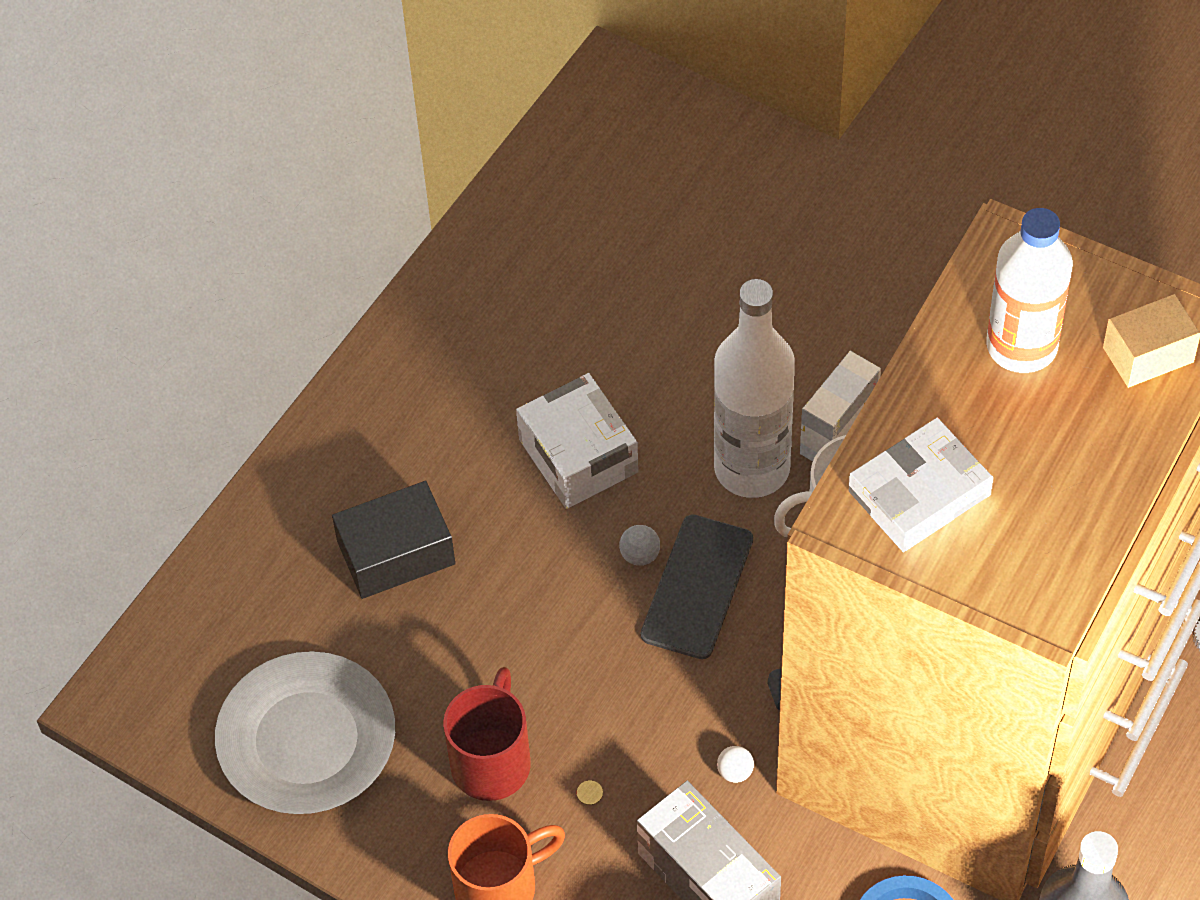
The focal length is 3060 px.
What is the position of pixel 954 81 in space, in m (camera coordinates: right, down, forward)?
(0.382, -0.397, 3.304)

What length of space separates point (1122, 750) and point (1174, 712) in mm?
65

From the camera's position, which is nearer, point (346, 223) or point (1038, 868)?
point (1038, 868)

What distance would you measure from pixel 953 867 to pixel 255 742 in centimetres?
66.6

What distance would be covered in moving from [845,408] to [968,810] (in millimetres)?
473

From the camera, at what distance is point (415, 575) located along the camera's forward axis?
2990 mm

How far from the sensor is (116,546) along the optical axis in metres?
3.826

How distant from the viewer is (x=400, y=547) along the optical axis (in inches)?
116.28

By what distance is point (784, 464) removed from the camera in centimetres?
301.1

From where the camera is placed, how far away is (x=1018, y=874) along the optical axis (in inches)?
107.82

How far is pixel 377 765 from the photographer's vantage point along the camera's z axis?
113.17 inches

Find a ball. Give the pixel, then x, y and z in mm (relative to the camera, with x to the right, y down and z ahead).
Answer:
[735,764], at (126, 292, 2846)

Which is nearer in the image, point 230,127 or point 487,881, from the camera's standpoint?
point 487,881

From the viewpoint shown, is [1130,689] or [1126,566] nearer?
[1126,566]

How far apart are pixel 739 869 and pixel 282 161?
168.4 centimetres

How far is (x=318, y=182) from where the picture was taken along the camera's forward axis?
411.7 centimetres

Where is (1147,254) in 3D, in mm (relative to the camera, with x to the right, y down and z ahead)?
(568, -203, 3176)

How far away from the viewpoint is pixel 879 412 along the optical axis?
8.300 ft
